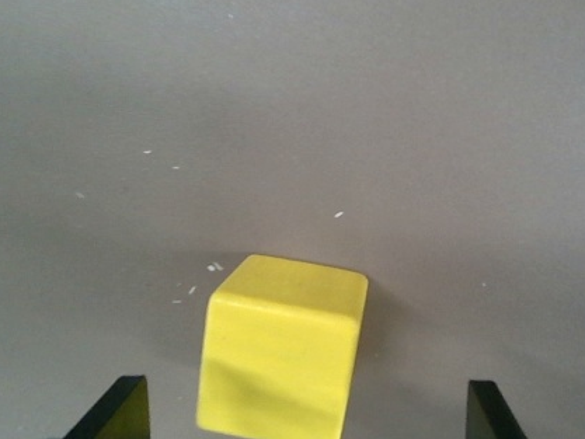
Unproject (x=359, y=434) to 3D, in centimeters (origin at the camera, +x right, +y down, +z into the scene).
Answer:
(2.9, 9.0, 23.1)

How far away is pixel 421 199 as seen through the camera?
0.204 meters

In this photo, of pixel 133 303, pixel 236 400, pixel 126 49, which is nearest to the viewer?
pixel 236 400

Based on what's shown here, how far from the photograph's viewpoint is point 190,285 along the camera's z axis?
230 mm

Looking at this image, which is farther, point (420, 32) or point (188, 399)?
point (188, 399)

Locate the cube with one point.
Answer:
[282, 352]

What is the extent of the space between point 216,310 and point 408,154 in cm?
8.9

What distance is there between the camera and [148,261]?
0.758ft

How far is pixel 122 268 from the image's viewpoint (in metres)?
0.234

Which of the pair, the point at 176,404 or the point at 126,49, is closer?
the point at 126,49

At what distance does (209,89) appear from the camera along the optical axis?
0.689 ft

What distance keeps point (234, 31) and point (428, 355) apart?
0.484 feet

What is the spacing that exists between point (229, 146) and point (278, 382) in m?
0.090

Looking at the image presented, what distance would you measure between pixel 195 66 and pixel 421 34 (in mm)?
86

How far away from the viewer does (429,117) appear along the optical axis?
0.197m

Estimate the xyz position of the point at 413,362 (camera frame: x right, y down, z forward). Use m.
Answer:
(0.049, 0.058, 0.219)

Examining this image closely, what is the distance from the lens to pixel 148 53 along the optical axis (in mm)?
212

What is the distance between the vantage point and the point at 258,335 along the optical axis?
17.6 cm
